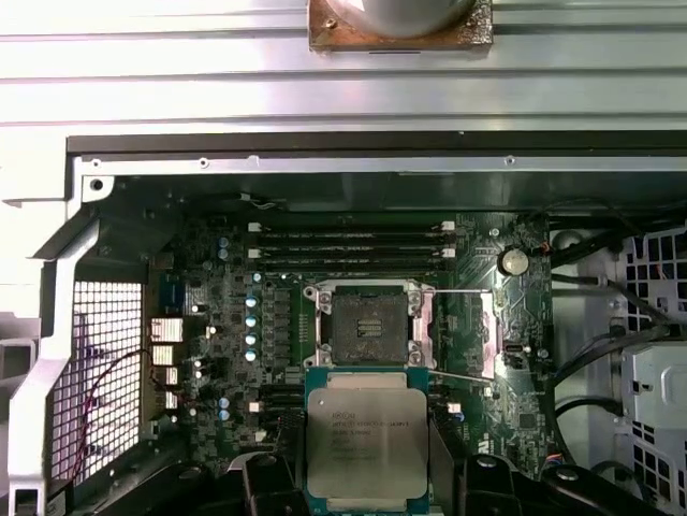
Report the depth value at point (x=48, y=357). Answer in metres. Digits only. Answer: 0.201
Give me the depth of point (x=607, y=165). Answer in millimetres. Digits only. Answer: 187
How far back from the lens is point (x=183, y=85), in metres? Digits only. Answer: 0.359
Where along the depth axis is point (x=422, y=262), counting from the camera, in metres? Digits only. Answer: 0.334
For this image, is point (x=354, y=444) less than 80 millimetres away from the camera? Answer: No.
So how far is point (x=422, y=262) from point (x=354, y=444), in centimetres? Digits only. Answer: 20.3
